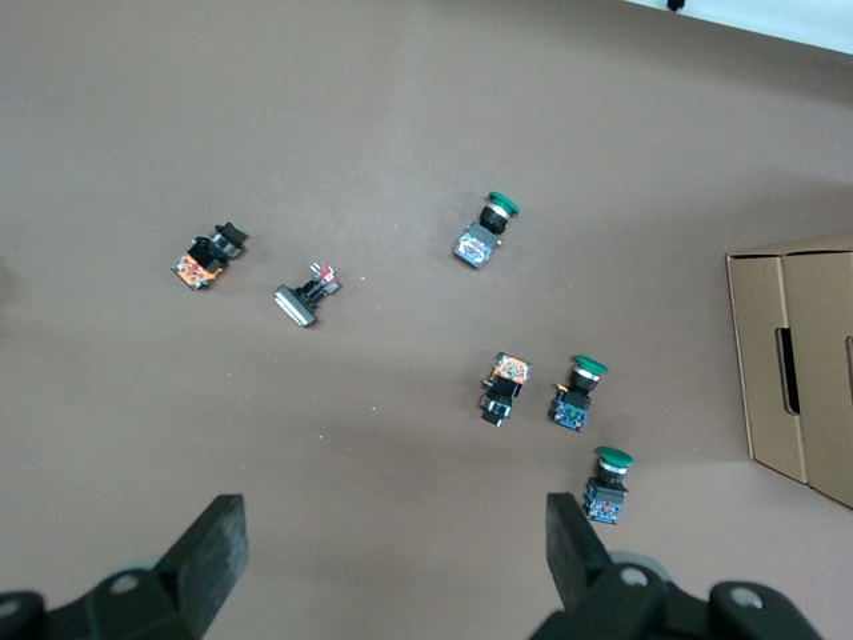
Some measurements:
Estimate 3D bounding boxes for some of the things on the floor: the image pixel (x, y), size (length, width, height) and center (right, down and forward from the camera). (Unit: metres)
1. small toy robot: [207, 258], [0.077, 0.039, 0.030], [-0.226, -0.069, 0.549] m
2. small toy robot: [300, 304], [0.062, 0.052, 0.029], [-0.123, -0.030, 0.555] m
3. small toy robot: [477, 242], [0.079, 0.038, 0.026], [0.064, -0.096, 0.559] m
4. small toy robot: [509, 374], [0.075, 0.038, 0.025], [0.082, 0.075, 0.571] m
5. small toy robot: [569, 408], [0.078, 0.039, 0.025], [0.165, 0.080, 0.574] m

